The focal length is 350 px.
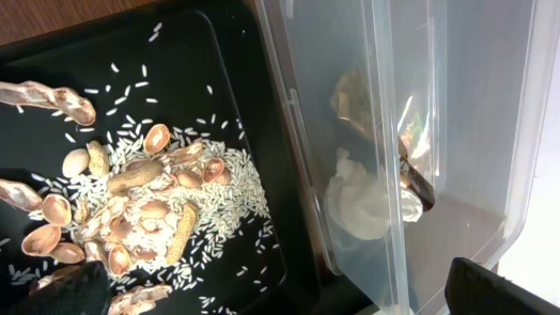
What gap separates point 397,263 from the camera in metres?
0.236

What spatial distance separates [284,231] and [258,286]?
0.057 metres

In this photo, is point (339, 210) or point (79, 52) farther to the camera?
point (339, 210)

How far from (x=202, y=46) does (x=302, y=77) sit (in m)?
0.077

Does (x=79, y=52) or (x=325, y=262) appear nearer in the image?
(x=79, y=52)

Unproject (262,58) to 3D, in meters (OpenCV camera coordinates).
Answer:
(-0.012, -0.067, 0.235)

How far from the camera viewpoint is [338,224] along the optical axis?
12.17 inches

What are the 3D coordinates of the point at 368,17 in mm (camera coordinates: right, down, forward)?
(42, -67, 166)

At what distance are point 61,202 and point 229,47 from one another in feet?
0.444

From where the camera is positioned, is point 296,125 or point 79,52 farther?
point 296,125

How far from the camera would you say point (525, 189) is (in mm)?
330

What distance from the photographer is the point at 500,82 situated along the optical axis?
0.302 meters

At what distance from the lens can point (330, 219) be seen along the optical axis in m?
0.315

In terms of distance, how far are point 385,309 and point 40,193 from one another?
266 mm

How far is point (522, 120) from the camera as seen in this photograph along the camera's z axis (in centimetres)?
30.0

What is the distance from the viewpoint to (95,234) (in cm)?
21.0

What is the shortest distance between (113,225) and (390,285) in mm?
202

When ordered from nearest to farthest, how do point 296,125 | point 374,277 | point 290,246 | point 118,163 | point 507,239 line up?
point 118,163
point 296,125
point 374,277
point 290,246
point 507,239

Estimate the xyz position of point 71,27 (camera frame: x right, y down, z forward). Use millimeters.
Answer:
(-106, -66, 174)

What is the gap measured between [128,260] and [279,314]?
14.6 cm

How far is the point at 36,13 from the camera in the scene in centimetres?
16.5

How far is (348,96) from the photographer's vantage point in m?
0.268

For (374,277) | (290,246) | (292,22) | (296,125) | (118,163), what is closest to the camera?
(118,163)
